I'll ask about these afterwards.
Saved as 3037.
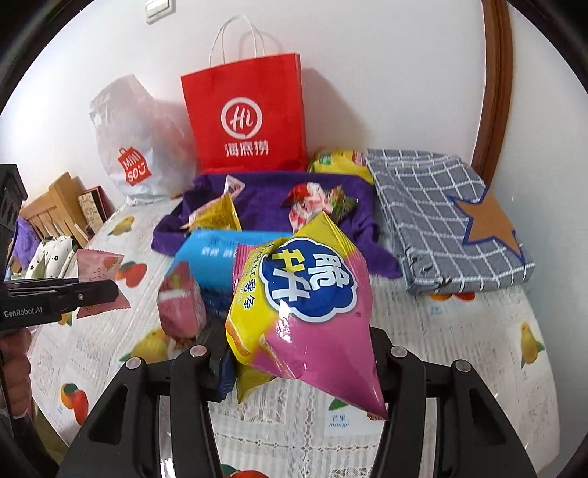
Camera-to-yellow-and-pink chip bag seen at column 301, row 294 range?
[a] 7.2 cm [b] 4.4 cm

a

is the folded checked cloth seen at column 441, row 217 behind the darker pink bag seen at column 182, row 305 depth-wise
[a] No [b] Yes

b

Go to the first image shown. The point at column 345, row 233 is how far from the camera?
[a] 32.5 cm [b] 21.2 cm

a

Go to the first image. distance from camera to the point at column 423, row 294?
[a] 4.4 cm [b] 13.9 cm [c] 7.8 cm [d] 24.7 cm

d

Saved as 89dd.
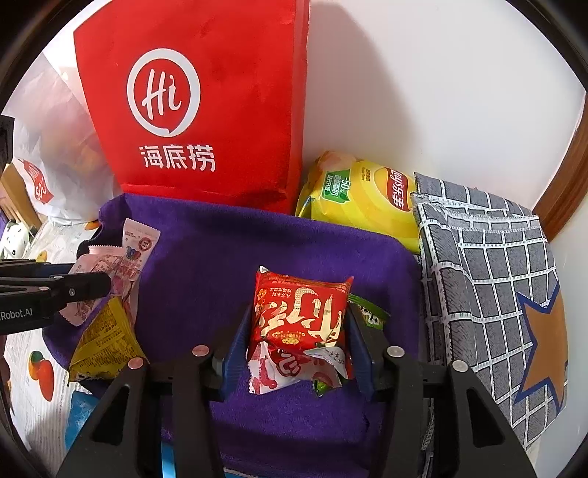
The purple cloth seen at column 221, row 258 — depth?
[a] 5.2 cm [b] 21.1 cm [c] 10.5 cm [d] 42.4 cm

b

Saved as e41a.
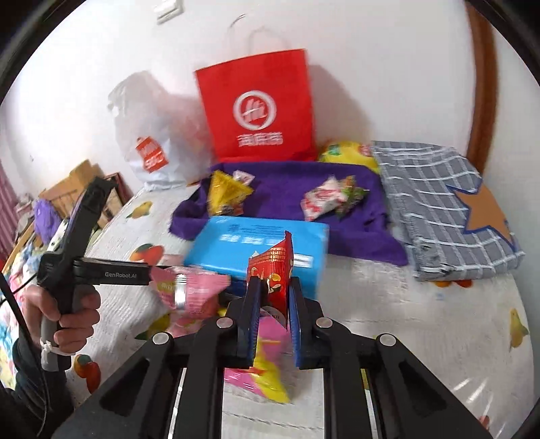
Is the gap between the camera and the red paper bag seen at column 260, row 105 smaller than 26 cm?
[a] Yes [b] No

b

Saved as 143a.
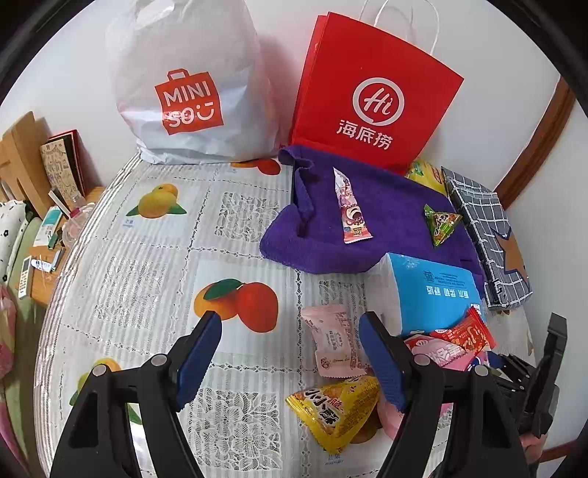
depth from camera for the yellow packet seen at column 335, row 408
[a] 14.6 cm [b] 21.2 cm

a

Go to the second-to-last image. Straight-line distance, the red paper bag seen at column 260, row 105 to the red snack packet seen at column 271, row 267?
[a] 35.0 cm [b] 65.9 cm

a

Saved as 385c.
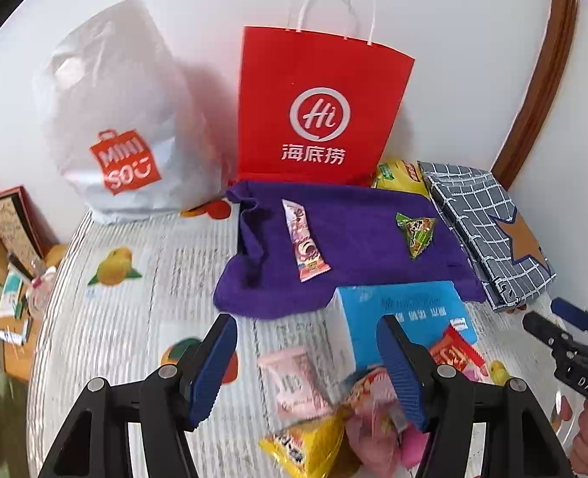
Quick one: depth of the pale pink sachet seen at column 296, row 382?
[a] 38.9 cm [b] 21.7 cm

b

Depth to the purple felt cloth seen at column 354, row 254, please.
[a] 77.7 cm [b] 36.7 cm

b

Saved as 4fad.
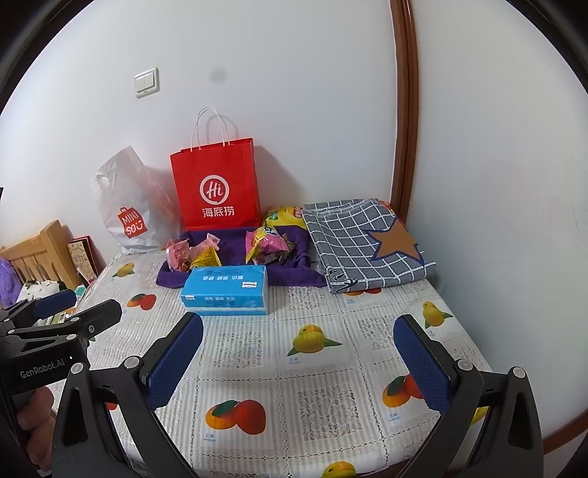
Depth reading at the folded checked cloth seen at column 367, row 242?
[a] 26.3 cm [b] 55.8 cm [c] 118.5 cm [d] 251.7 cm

b

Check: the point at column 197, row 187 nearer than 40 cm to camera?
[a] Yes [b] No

b

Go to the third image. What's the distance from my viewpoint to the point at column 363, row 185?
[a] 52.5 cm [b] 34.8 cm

b

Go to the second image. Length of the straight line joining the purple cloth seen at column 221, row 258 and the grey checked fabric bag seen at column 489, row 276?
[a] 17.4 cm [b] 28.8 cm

b

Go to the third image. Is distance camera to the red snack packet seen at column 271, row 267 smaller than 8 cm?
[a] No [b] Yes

a

